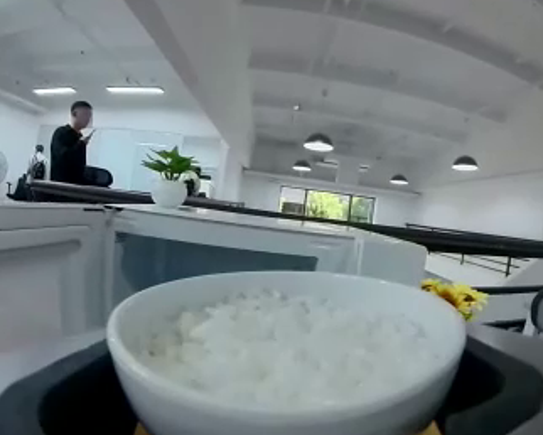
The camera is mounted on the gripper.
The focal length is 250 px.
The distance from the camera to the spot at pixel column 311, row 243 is 33 cm.
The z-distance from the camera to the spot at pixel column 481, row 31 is 237 cm.
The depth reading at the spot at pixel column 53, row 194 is 81 cm.
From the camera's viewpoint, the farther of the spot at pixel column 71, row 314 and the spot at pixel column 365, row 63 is the spot at pixel column 365, row 63.
